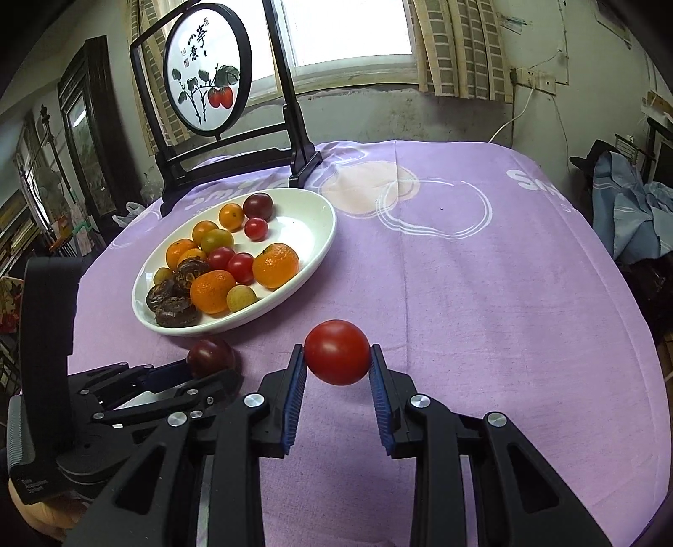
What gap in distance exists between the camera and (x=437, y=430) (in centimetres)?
6.2

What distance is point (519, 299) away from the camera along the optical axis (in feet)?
0.60

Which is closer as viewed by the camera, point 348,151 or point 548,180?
point 548,180

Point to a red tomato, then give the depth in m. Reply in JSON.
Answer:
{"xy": [337, 358], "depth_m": 0.107}

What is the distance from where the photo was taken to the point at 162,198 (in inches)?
19.04

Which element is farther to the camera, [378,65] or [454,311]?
[378,65]

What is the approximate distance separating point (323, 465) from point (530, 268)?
0.24m

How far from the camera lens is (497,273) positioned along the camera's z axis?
0.21 meters

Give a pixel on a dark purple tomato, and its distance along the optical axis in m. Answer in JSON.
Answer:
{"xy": [209, 357], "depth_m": 0.167}

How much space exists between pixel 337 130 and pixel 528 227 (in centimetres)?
93.8

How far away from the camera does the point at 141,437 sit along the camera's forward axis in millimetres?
77

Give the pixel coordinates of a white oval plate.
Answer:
(324,236)

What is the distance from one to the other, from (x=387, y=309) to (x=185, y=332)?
0.17 meters

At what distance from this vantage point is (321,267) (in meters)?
0.26

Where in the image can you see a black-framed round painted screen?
(202, 76)

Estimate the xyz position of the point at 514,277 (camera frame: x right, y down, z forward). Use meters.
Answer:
(0.163, -0.008, 0.200)

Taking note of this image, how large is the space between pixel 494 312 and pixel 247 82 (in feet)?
1.50

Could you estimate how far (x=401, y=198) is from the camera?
31.5cm

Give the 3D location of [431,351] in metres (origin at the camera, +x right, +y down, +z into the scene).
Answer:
(0.067, 0.047, 0.175)

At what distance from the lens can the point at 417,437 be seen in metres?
0.07

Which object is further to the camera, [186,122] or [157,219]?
[157,219]

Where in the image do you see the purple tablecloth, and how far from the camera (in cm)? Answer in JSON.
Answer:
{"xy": [484, 295], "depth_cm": 19.6}
